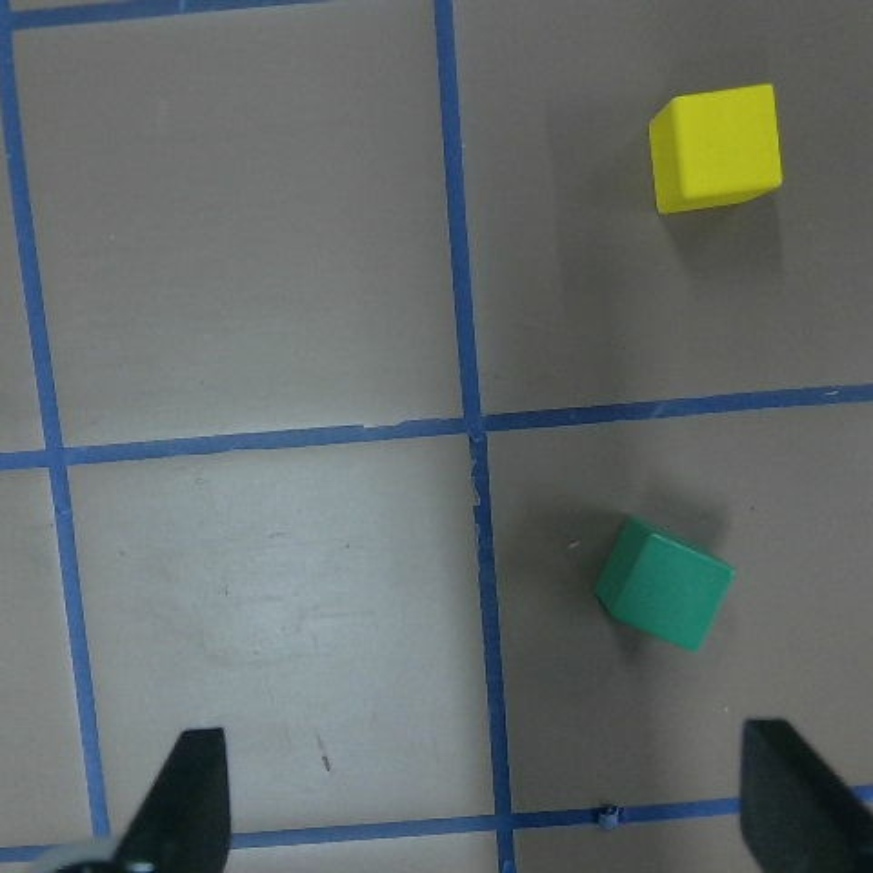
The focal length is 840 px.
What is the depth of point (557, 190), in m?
0.465
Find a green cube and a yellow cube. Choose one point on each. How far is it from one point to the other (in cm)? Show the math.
Green cube: at (659, 582), depth ≈ 43.7 cm
Yellow cube: at (717, 137), depth ≈ 41.5 cm
Offset in the image plane ≈ 22.4 cm
Depth offset = 43.7 - 41.5 = 2.2 cm
Straight-line distance = √(offset in the image plane² + depth offset²) = √(22.4² + 2.2²) = 22.5 cm
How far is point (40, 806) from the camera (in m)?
0.507
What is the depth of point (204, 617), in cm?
49.3
